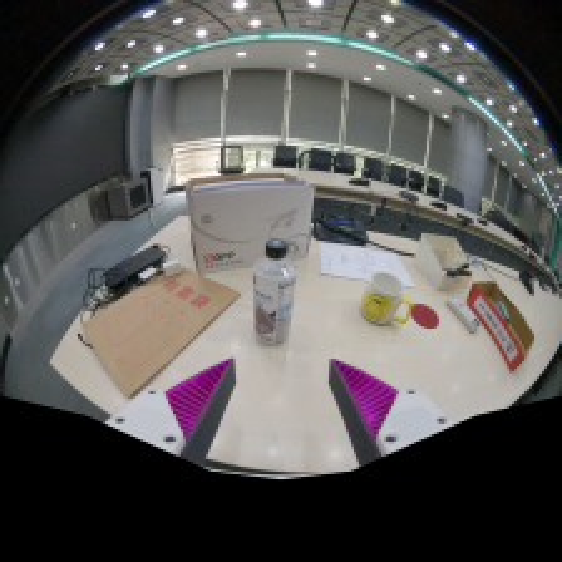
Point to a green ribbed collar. I don't see any green ribbed collar in this image.
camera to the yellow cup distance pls 16.7 inches, roughly.
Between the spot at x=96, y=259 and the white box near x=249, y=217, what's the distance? Roughly 113.4 inches.
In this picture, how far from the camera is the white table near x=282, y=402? 12.0 inches from the camera.
